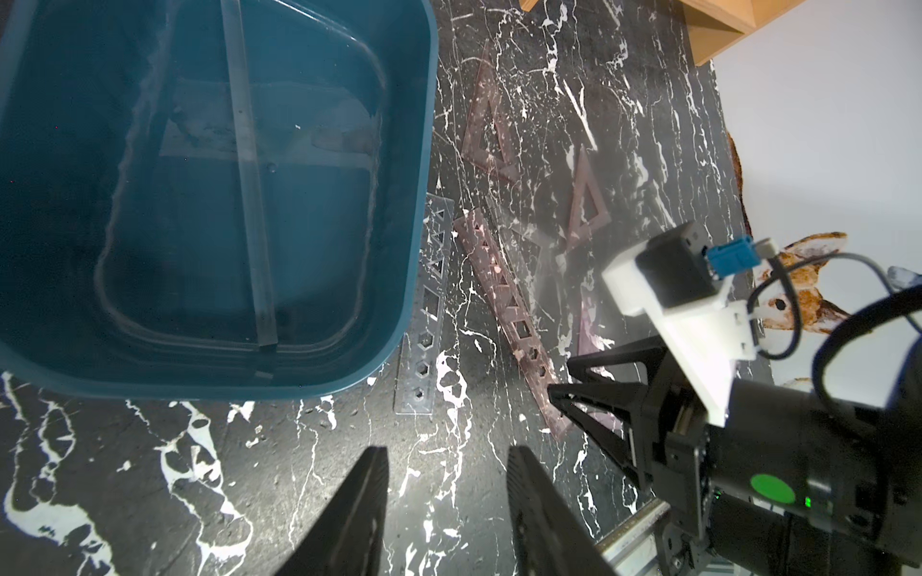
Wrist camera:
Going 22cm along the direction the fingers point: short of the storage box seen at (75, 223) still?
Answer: no
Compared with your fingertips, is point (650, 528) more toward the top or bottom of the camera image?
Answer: bottom
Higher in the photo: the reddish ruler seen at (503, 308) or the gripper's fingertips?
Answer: the reddish ruler seen at (503, 308)
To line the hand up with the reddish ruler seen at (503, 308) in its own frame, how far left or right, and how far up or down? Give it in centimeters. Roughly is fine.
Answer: right: 5cm and down: 6cm
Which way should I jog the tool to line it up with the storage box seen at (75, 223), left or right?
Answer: left
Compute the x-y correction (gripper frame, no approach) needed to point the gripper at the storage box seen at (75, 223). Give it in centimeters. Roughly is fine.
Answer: left: 18cm and up: 4cm
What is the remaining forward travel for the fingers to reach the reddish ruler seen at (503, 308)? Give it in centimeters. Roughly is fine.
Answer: 18cm
